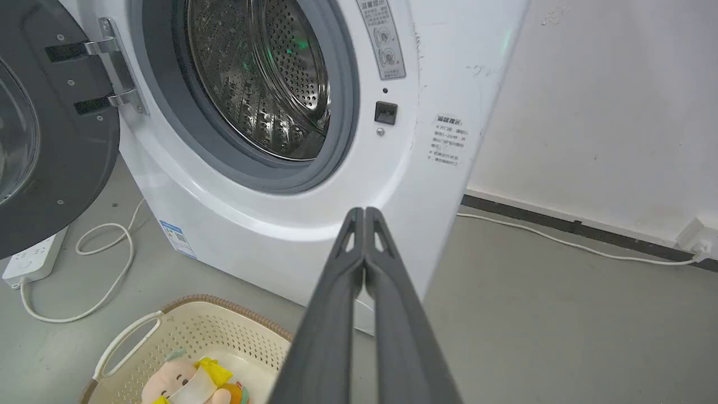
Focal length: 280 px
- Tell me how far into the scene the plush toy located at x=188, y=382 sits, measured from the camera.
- That's 38.9 centimetres.
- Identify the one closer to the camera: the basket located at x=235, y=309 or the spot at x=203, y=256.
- That would be the basket located at x=235, y=309.
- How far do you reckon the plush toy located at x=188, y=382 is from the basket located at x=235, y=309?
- About 11.5 centimetres, straight-line.
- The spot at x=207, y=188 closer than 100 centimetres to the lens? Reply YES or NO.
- YES
